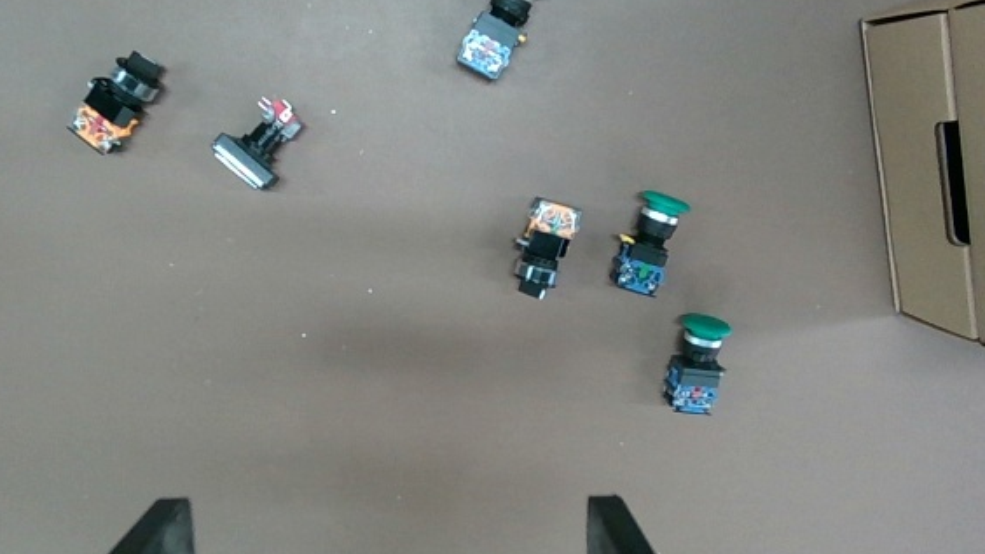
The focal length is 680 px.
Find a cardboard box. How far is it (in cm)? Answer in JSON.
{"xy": [924, 48], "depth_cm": 45.7}
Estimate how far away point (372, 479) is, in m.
0.597
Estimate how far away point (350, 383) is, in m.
0.575
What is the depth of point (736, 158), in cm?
53.5
